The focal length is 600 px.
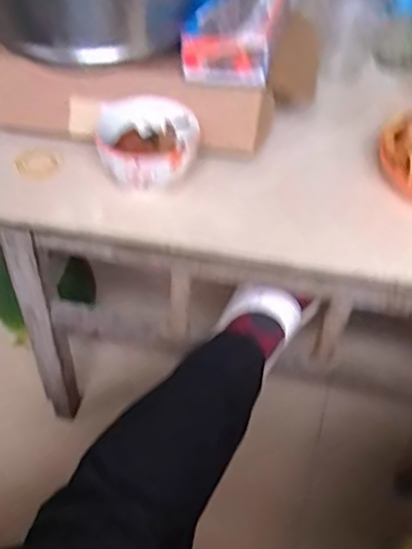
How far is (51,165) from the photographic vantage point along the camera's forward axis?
878mm

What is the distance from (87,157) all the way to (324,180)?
33.0 centimetres

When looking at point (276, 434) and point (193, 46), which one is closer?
point (193, 46)

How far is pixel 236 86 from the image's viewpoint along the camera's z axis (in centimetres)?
83.4

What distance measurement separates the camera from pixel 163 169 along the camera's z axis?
759mm

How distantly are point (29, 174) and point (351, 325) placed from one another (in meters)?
0.74

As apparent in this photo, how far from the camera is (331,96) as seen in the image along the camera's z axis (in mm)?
1124

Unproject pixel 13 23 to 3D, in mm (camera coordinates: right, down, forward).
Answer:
(-252, -314, 843)

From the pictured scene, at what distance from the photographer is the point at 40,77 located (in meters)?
0.87

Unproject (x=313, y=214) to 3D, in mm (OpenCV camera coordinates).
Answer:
(147, -76, 894)

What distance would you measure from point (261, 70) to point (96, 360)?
27.87 inches

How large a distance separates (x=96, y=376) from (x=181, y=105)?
672 millimetres

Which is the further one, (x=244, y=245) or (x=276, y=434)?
(x=276, y=434)

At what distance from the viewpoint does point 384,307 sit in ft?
2.58

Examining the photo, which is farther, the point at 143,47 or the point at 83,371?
the point at 83,371

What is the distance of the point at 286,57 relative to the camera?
3.109 ft

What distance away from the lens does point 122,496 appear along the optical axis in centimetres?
56.6

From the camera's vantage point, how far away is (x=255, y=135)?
85.8cm

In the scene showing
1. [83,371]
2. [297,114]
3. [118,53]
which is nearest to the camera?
[118,53]

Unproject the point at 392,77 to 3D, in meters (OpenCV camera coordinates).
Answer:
(0.295, -0.303, 1.098)

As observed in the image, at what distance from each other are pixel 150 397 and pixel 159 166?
0.28m

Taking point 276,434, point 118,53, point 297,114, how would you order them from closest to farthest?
1. point 118,53
2. point 297,114
3. point 276,434

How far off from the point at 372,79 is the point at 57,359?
0.70 meters
